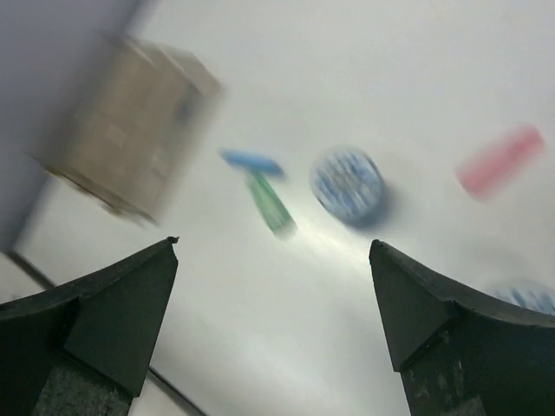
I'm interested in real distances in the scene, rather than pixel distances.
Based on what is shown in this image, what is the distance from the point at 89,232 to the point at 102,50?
325mm

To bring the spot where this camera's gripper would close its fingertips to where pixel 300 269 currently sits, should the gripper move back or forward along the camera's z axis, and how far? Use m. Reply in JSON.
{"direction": "forward", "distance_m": 0.255}

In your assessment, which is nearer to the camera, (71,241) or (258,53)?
(258,53)

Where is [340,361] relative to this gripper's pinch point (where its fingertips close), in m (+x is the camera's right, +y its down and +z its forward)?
(0.064, 0.147, 0.210)

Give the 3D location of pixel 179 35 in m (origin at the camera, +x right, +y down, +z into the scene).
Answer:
(-0.194, -0.312, 0.617)

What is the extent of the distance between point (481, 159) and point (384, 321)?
305 mm

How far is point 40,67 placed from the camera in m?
0.535

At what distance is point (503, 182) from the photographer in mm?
346

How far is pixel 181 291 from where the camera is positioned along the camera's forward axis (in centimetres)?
45.9

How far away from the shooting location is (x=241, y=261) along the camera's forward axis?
437 millimetres

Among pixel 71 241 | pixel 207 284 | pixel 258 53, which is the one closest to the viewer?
pixel 207 284

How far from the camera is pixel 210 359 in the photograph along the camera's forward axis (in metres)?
0.416

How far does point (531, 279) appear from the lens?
1.035 ft

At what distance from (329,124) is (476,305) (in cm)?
38.8

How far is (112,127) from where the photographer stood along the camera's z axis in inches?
23.93

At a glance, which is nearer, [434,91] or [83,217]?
[434,91]

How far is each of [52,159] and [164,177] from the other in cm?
23.8

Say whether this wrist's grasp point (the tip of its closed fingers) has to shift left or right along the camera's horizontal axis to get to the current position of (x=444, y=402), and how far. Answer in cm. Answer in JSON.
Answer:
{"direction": "right", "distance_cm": 4.4}

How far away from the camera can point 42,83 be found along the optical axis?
54.5 cm

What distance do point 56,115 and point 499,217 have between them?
0.673 metres

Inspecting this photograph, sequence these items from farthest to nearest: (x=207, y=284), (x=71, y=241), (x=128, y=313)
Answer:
(x=71, y=241) → (x=207, y=284) → (x=128, y=313)

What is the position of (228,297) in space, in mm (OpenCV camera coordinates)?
(-72, 117, 430)

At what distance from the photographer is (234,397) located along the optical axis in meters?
0.391

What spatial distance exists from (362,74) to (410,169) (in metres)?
0.151

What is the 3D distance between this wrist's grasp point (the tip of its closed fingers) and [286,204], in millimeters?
286

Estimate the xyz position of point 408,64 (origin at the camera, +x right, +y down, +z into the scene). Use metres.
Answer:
(0.156, -0.178, 0.425)

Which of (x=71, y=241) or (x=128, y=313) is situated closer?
(x=128, y=313)
